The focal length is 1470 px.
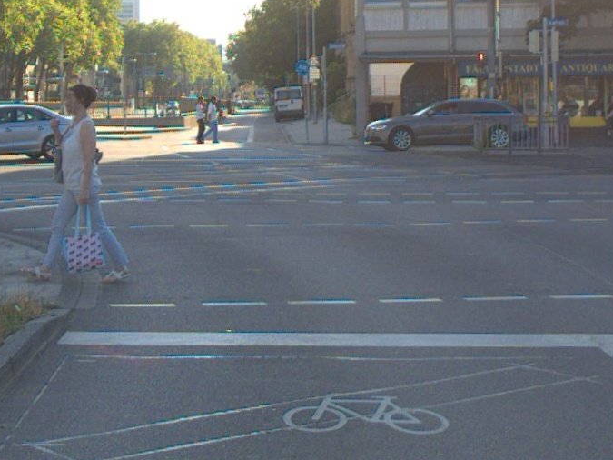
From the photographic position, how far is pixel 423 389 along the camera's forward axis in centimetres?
792

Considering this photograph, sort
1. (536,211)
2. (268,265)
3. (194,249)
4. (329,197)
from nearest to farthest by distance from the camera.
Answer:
(268,265), (194,249), (536,211), (329,197)

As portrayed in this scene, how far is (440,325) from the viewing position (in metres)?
10.1

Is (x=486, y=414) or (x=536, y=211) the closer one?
(x=486, y=414)

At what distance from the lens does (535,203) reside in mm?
21084

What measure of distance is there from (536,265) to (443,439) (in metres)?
7.16

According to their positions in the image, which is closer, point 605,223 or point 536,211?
point 605,223

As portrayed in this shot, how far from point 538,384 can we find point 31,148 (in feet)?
101

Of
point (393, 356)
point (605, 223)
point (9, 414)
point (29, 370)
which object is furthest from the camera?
point (605, 223)

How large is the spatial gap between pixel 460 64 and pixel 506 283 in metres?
44.5

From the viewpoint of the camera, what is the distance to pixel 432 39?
2281 inches

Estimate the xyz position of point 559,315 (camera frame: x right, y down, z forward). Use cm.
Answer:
(182, 58, 1064)

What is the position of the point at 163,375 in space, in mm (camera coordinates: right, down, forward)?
(-799, 762, 8223)

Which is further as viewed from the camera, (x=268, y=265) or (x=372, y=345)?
(x=268, y=265)

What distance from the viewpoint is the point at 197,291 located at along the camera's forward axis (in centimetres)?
1172

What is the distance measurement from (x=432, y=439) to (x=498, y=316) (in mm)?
3804

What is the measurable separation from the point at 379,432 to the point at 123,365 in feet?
6.85

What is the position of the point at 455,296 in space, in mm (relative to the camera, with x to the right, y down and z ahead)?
(1158, 489, 11493)

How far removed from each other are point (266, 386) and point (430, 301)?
352 cm

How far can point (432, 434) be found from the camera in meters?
6.85

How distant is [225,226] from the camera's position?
1756 cm

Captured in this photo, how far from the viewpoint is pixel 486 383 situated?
8.11 meters

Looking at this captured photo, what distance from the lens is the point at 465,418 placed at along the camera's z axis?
7242 mm
